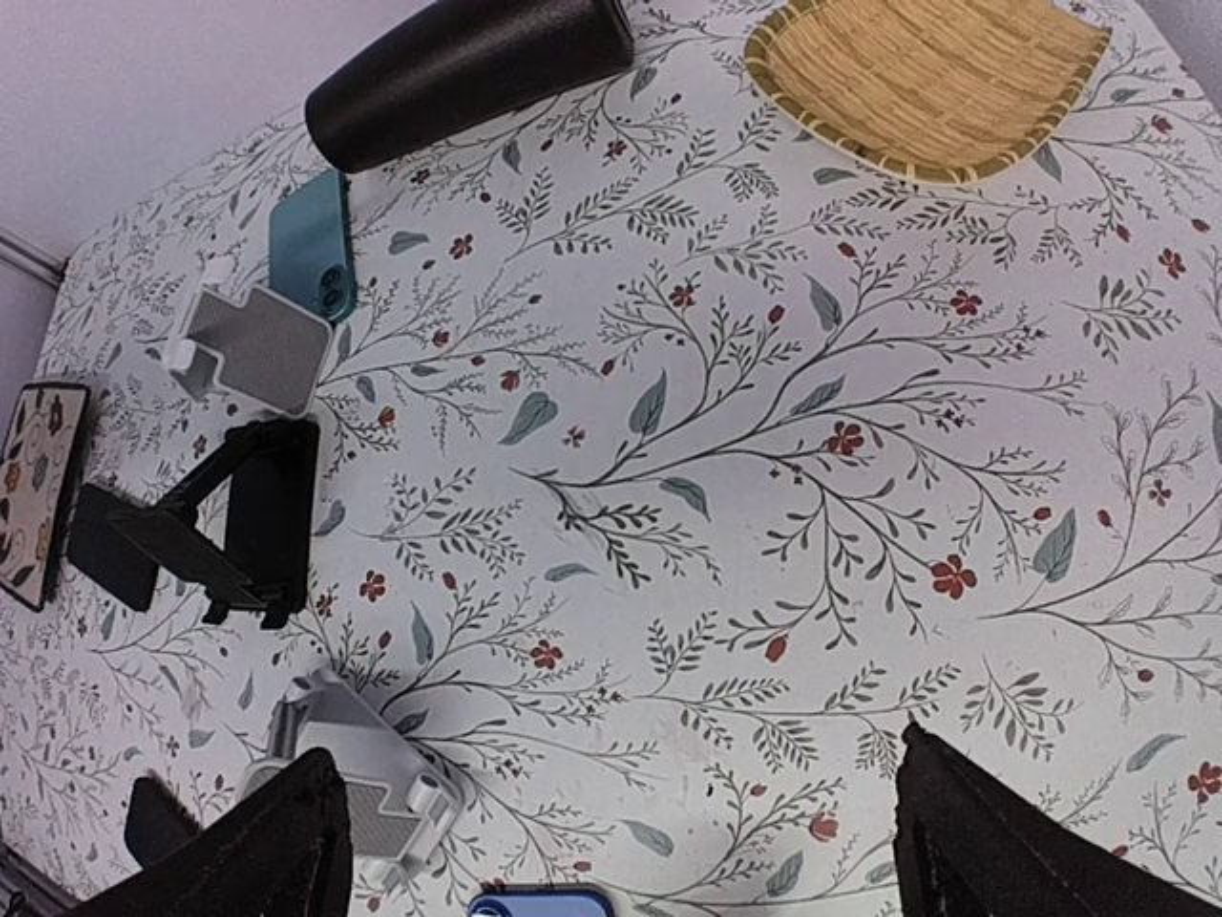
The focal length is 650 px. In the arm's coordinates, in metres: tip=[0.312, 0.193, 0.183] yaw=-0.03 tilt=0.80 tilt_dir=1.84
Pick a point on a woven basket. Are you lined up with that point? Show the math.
Woven basket: at (936, 90)
Spot straight below the gripper: (745, 704)
Offset right in the image: about 0.142 m
Offset up in the image: about 0.303 m
Image right, in the arm's axes = (cos(yaw), sin(yaw)) = (cos(-0.03), sin(-0.03)) = (1.000, -0.030)
Image up, in the arm's axes = (-sin(yaw), cos(yaw)) = (0.030, 1.000)
Move = offset right * image right + offset up * image up = 0.142 * (1.000, -0.030) + 0.303 * (0.030, 1.000) = (0.151, 0.299) m
Target = tip + move = (0.312, 0.193) + (0.151, 0.299) = (0.463, 0.492) m
Distance to move = sqrt(0.151^2 + 0.299^2) = 0.335 m
Lined up (within 0.02 m)? 0.335 >= 0.02, so no
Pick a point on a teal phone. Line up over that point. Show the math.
Teal phone: at (312, 272)
Spot straight below the gripper: (745, 704)
Offset right in the image: about -0.260 m
Offset up in the image: about 0.263 m
Image right, in the arm's axes = (cos(yaw), sin(yaw)) = (cos(-0.03), sin(-0.03)) = (1.000, -0.030)
Image up, in the arm's axes = (-sin(yaw), cos(yaw)) = (0.030, 1.000)
Move = offset right * image right + offset up * image up = -0.260 * (1.000, -0.030) + 0.263 * (0.030, 1.000) = (-0.252, 0.271) m
Target = tip + move = (0.312, 0.193) + (-0.252, 0.271) = (0.060, 0.464) m
Distance to move = sqrt((-0.252)^2 + 0.271^2) = 0.370 m
Lined up before the move (within 0.02 m)? 0.370 >= 0.02, so no
